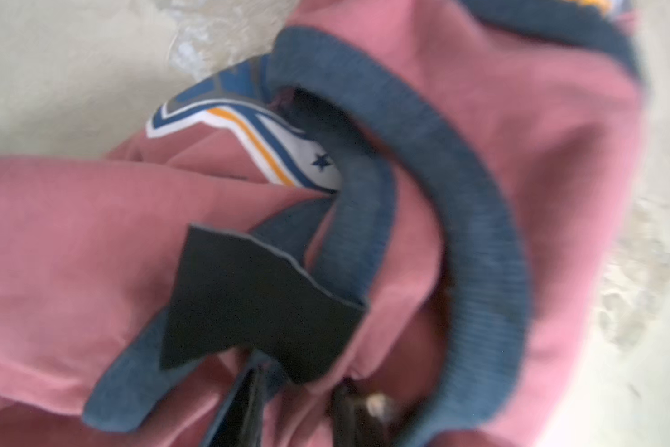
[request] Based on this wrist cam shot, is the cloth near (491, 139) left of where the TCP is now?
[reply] no
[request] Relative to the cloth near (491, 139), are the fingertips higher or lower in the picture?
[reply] lower
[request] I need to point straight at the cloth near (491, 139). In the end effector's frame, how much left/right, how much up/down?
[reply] right by 5.0 centimeters, then up by 6.9 centimeters
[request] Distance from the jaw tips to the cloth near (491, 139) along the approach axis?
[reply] 1.5 centimeters
